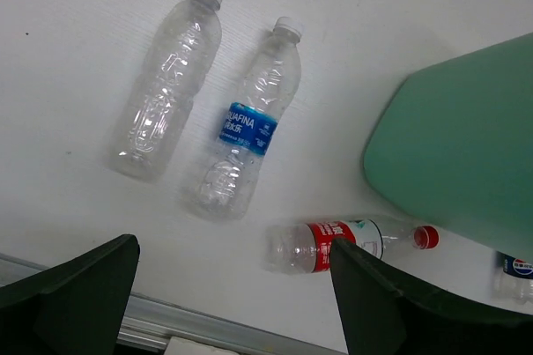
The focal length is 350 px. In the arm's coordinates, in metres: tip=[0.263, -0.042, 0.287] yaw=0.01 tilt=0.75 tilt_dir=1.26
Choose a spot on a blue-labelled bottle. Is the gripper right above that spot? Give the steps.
Blue-labelled bottle: pixel (247, 130)
Where the gripper would land: (177, 177)
Offset right in the picture ≈ 0.069 m
Offset up in the picture ≈ 0.053 m
Picture right, in the arm's axes = (cos(yaw), sin(yaw)) = (cos(0.01), sin(0.01)) = (1.000, 0.010)
Picture up, in the arm's axes = (-sin(yaw), cos(yaw)) = (-0.010, 1.000)
Move = offset right × picture right + offset up × picture up = 0.069 × (1.000, 0.010) + 0.053 × (-0.010, 1.000) = (0.068, 0.054) m
New position = tip + move = (0.263, -0.042) + (0.068, 0.054) = (0.331, 0.012) m
Distance to move = √(0.068² + 0.054²) = 0.087 m
Lined up (within 0.02 m)? 0.087 ≥ 0.02, so no
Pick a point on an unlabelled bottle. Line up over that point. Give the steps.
Unlabelled bottle: pixel (165, 86)
Where the gripper would land: (177, 177)
Offset right in the picture ≈ -0.010 m
Offset up in the picture ≈ 0.102 m
Picture right, in the arm's axes = (cos(yaw), sin(yaw)) = (cos(0.01), sin(0.01)) = (1.000, 0.010)
Picture up, in the arm's axes = (-sin(yaw), cos(yaw)) = (-0.010, 1.000)
Move = offset right × picture right + offset up × picture up = -0.010 × (1.000, 0.010) + 0.102 × (-0.010, 1.000) = (-0.011, 0.102) m
New position = tip + move = (0.263, -0.042) + (-0.011, 0.102) = (0.252, 0.060) m
Distance to move = √((-0.011)² + 0.102²) = 0.103 m
Lined up to begin with (within 0.02 m)? 0.103 ≥ 0.02, so no
